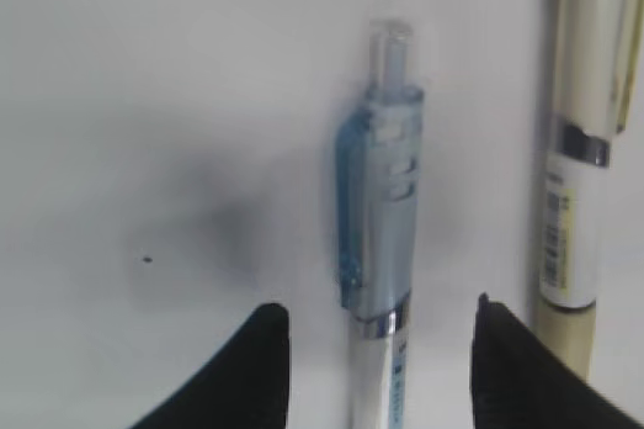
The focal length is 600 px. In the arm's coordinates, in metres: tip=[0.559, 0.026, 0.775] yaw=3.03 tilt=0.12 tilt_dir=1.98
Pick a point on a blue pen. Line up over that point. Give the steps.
Blue pen: pixel (378, 141)
Going straight down, the gripper lands at: (379, 328)
Gap right in the image ≈ -0.001 m
Gap up in the image ≈ 0.041 m
Image right, in the arm's axes = (cos(yaw), sin(yaw)) = (cos(3.03), sin(3.03)) = (-0.994, 0.111)
Image up, in the arm's axes = (-sin(yaw), cos(yaw)) = (-0.111, -0.994)
Move = gap right × image right + gap up × image up = -0.001 × (-0.994, 0.111) + 0.041 × (-0.111, -0.994) = (-0.004, -0.041) m
Target = tip + move = (0.559, 0.026) + (-0.004, -0.041) = (0.555, -0.015) m
Distance to move = √((-0.004)² + (-0.041)²) = 0.041 m
Lined up before moving (within 0.02 m)? 0.041 ≥ 0.02, so no
